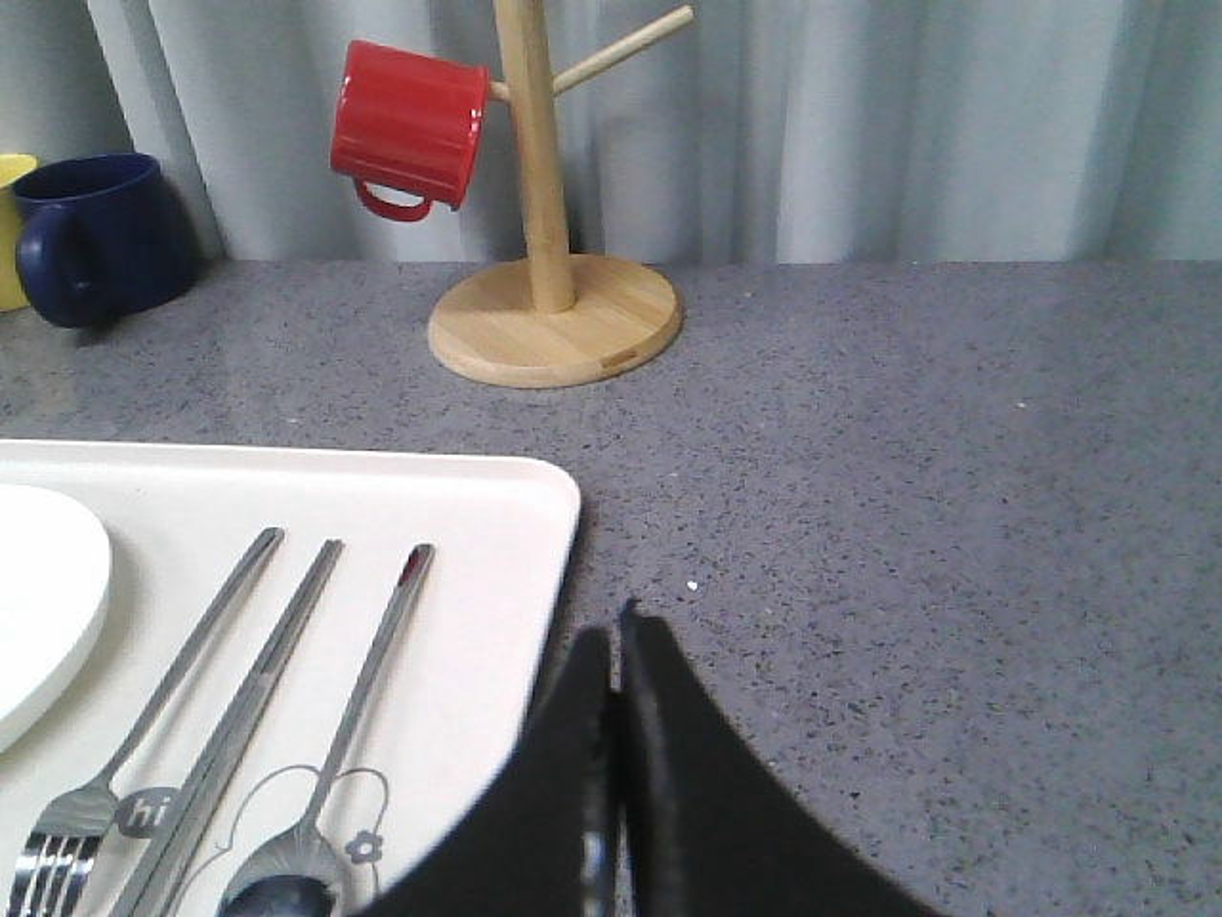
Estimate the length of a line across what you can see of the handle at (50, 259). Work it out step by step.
Physical span ≈ 6.5 cm
Opposite edges: (34, 216), (74, 325)
Apparent span = √((74 − 34)² + (325 − 216)²) = 116 px
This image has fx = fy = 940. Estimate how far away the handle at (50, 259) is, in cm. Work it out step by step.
Distance from the camera = focal length × physical span / apparent span = 940 × 6.5 / 116 = 52.7 cm
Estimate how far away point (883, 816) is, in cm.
29.0
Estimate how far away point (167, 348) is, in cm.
55.9
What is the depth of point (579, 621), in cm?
36.4
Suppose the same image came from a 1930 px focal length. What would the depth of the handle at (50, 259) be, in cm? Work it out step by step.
Distance from the camera = focal length × physical span / apparent span = 1930 × 6.5 / 116 = 108.1 cm
